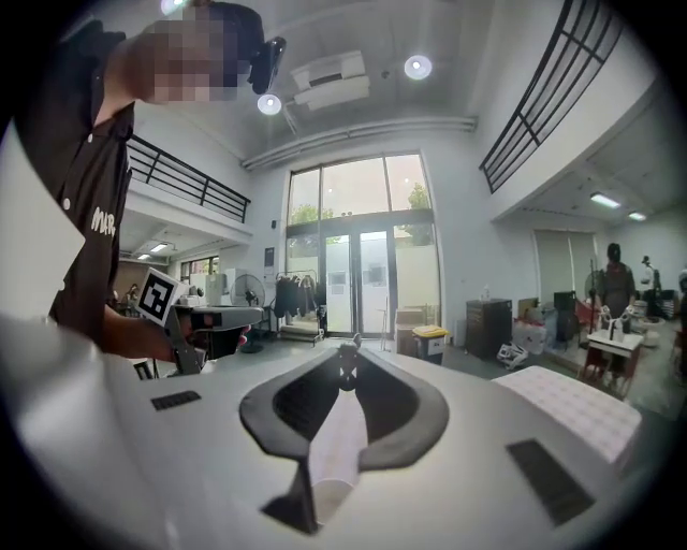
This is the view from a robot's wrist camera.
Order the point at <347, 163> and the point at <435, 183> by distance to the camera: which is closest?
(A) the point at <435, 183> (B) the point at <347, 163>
(A) the point at <435, 183>
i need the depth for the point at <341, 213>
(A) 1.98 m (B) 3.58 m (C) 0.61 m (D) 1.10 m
(B) 3.58 m
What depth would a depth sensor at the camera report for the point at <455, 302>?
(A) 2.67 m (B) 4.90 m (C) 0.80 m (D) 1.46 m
(A) 2.67 m
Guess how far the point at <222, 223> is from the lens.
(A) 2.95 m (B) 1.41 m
(A) 2.95 m
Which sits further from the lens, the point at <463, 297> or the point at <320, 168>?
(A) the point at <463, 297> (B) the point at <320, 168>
(B) the point at <320, 168>
